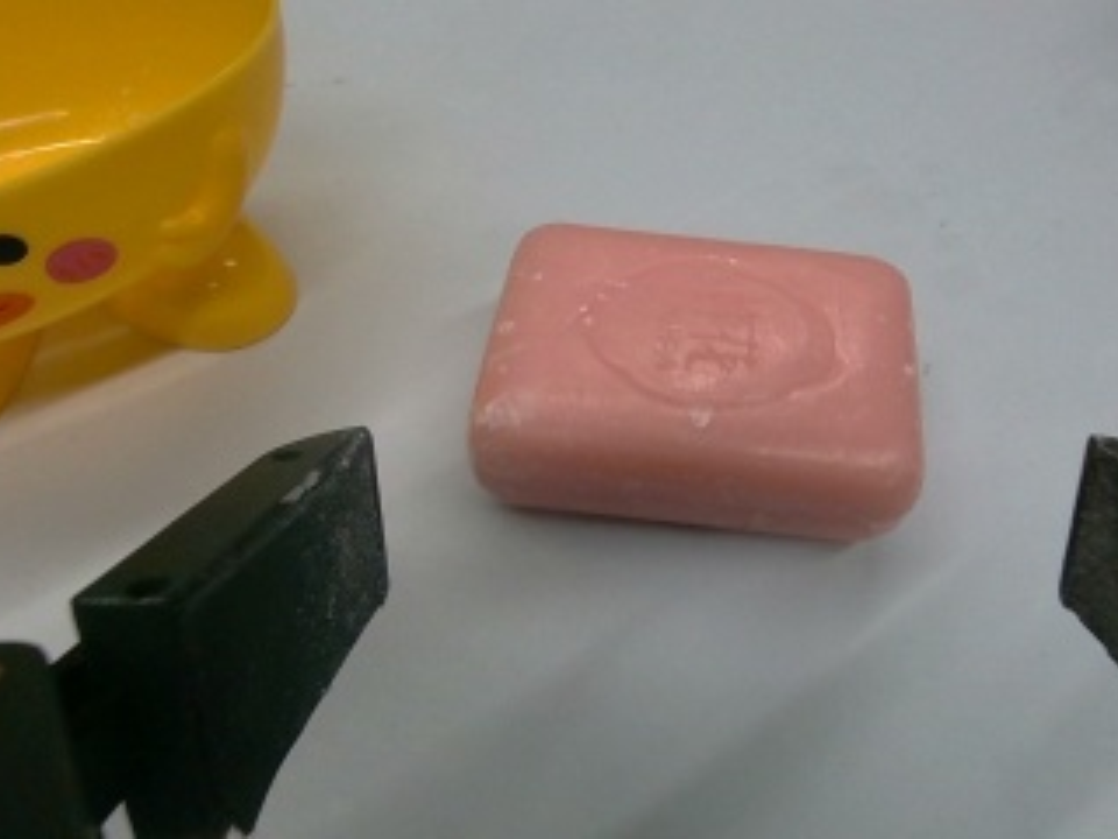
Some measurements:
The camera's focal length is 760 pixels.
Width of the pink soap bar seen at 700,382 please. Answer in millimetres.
72 mm
